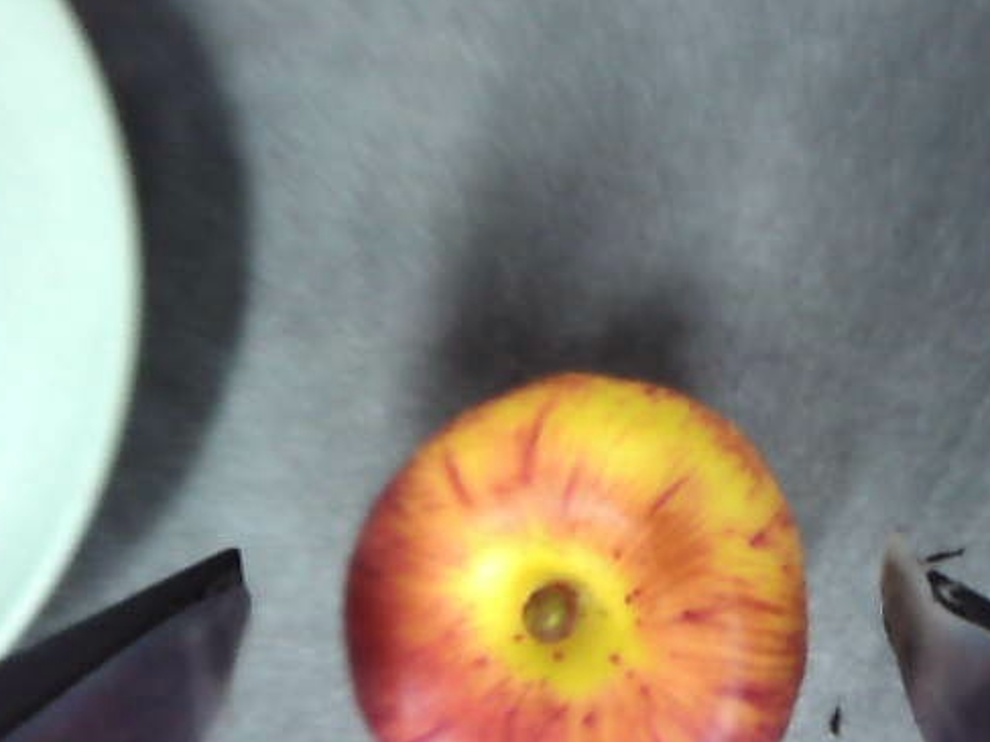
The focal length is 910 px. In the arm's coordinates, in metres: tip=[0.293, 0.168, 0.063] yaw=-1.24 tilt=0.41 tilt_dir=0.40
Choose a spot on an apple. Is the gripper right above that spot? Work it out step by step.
Apple: at (576, 608)
Where the gripper would land: (574, 576)
Error right in the image ≈ 0.001 m
Error up in the image ≈ -0.003 m
Image right, in the arm's axes = (cos(yaw), sin(yaw)) = (cos(-1.24), sin(-1.24)) = (0.325, -0.946)
Image up, in the arm's axes = (-sin(yaw), cos(yaw)) = (0.946, 0.325)
Move = error right × image right + error up × image up = 0.001 × (0.325, -0.946) + (-0.003) × (0.946, 0.325) = (-0.003, -0.002) m
Goal = tip + move = (0.293, 0.168) + (-0.003, -0.002) = (0.290, 0.166) m
Distance to move = √((-0.003)² + (-0.002)²) = 0.004 m
Lined up (within 0.02 m)? 0.004 < 0.02, so yes
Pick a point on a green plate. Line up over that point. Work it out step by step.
Green plate: at (1, 362)
Where the gripper would land: (574, 576)
Error right in the image ≈ -0.114 m
Error up in the image ≈ 0.033 m
Image right, in the arm's axes = (cos(yaw), sin(yaw)) = (cos(-1.24), sin(-1.24)) = (0.325, -0.946)
Image up, in the arm's axes = (-sin(yaw), cos(yaw)) = (0.946, 0.325)
Move = error right × image right + error up × image up = -0.114 × (0.325, -0.946) + 0.033 × (0.946, 0.325) = (-0.006, 0.119) m
Goal = tip + move = (0.293, 0.168) + (-0.006, 0.119) = (0.287, 0.287) m
Distance to move = √((-0.006)² + 0.119²) = 0.119 m
Lined up before the move (within 0.02 m)? 0.119 ≥ 0.02, so no
